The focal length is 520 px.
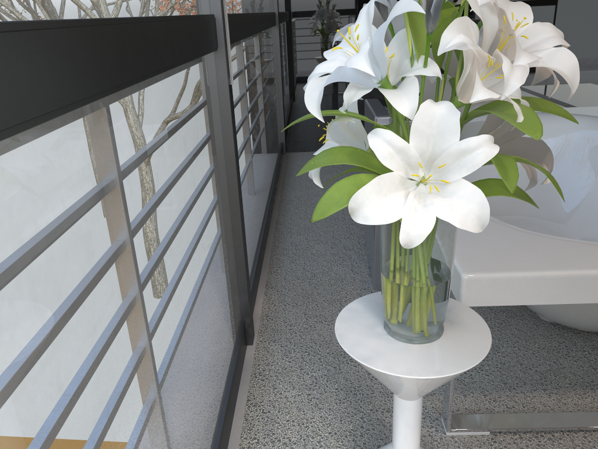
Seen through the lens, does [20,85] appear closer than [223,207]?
Yes

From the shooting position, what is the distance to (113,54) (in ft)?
2.24

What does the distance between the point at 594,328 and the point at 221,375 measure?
1486 millimetres

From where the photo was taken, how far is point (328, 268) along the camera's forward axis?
233 centimetres

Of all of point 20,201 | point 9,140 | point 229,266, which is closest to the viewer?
point 20,201

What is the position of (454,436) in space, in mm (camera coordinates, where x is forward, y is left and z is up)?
(1395, -418, -584)

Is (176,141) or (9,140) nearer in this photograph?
(176,141)

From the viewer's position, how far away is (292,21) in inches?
154

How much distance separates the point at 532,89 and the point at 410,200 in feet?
12.6

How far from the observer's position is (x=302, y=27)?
3.92 meters

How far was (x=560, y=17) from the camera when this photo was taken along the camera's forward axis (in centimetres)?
386

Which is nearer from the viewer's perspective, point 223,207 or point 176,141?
point 176,141

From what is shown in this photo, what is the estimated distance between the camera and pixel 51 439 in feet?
10.8

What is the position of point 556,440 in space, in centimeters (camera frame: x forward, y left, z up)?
(137, -68, -58)

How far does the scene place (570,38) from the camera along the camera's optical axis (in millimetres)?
3912

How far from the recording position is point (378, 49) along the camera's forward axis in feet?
2.44

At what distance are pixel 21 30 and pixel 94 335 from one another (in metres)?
1.37

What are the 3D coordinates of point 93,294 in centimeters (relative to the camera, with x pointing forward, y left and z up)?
(175, 69, -25)

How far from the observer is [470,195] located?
0.74 m

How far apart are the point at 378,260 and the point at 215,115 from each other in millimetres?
987

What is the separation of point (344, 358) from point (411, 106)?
3.78 ft

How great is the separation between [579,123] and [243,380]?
7.22 feet

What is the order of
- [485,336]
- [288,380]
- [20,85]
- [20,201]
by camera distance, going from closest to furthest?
[20,85], [485,336], [288,380], [20,201]
